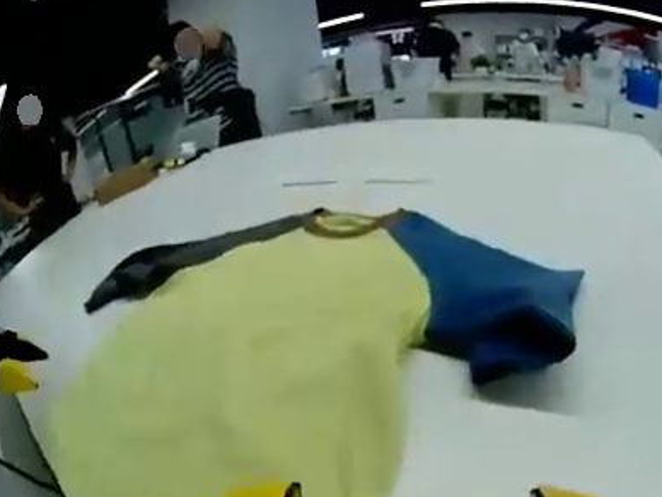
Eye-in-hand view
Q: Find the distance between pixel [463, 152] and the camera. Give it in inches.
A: 24.0 in
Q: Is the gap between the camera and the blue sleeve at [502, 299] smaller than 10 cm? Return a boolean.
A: false
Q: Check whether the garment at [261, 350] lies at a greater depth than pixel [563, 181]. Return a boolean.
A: false
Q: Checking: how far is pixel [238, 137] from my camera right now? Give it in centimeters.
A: 181.8 cm
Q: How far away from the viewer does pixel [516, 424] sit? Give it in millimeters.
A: 164 mm
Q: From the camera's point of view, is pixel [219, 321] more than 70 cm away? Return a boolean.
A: false
